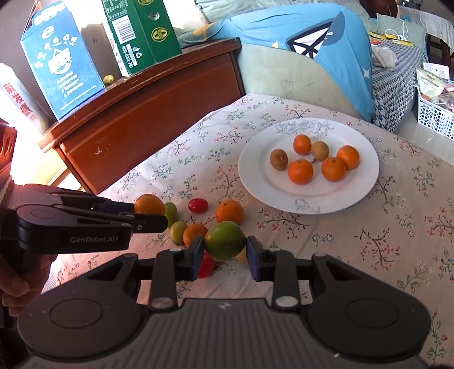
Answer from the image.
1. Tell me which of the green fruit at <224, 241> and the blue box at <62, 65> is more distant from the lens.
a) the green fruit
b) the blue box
b
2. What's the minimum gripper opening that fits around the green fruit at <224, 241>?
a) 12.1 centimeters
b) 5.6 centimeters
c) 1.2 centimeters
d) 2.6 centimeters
d
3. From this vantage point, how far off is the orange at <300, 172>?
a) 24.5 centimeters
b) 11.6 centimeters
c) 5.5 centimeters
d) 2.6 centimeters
a
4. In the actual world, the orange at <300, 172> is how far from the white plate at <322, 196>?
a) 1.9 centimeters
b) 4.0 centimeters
b
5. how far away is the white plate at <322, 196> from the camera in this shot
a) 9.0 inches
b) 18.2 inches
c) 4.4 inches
a
